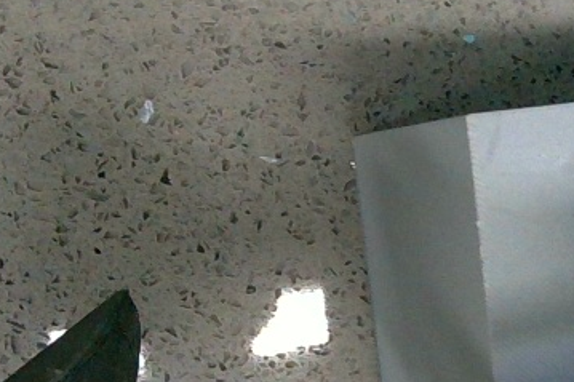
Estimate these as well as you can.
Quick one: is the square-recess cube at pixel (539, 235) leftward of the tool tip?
nope

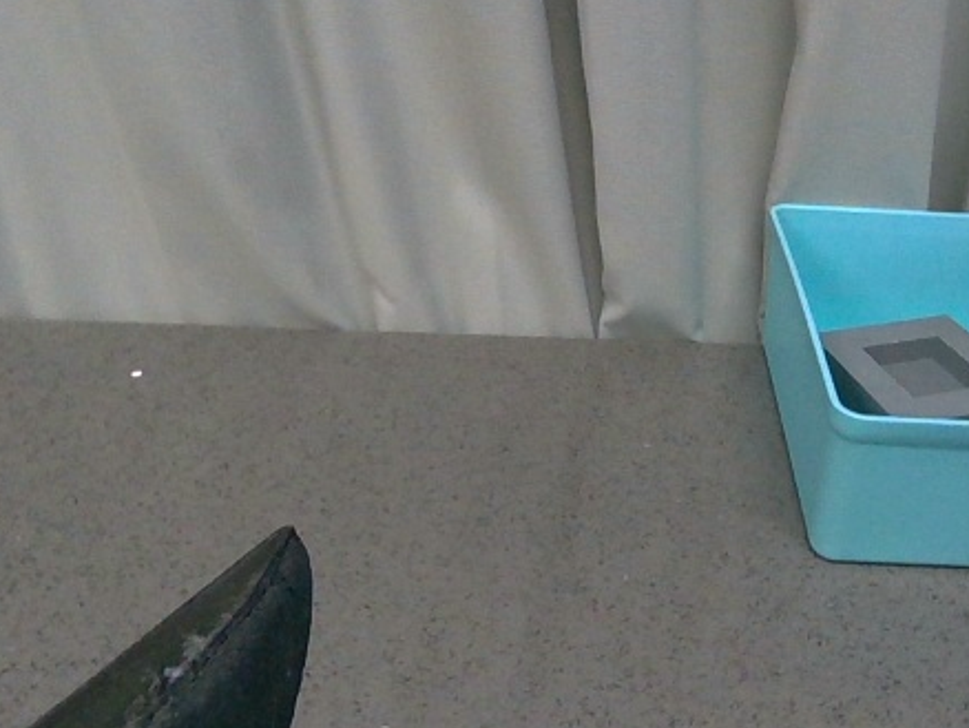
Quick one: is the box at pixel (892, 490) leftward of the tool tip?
nope

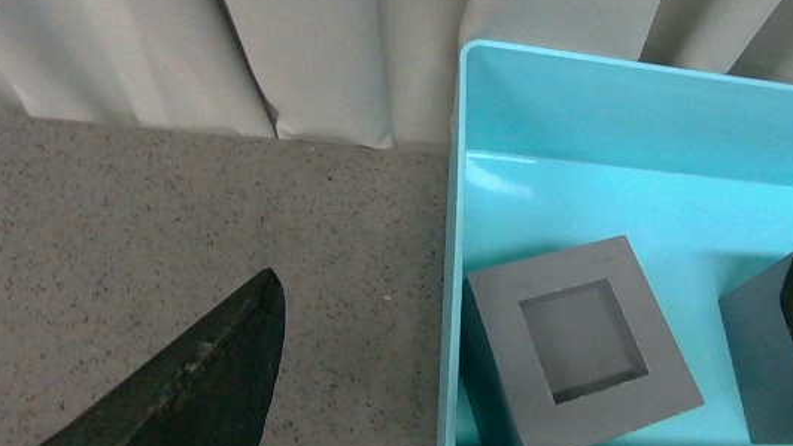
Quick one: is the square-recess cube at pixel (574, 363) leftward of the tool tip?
nope

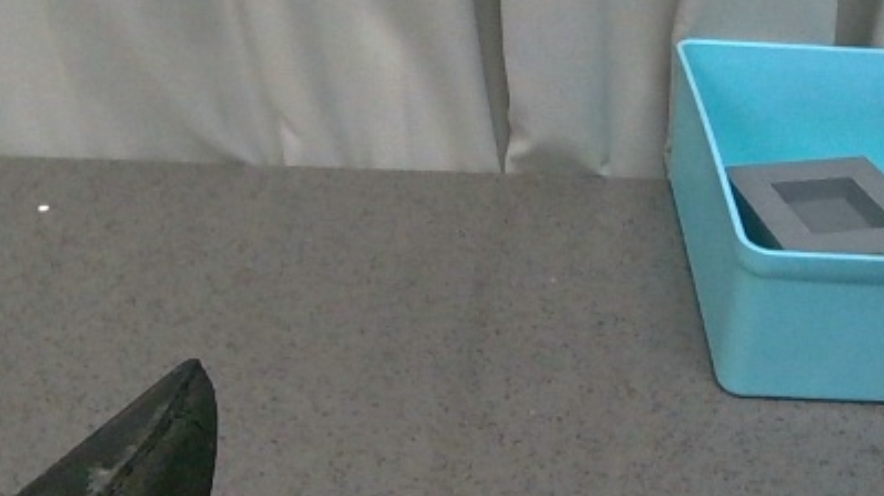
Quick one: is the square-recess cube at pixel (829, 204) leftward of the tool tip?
nope

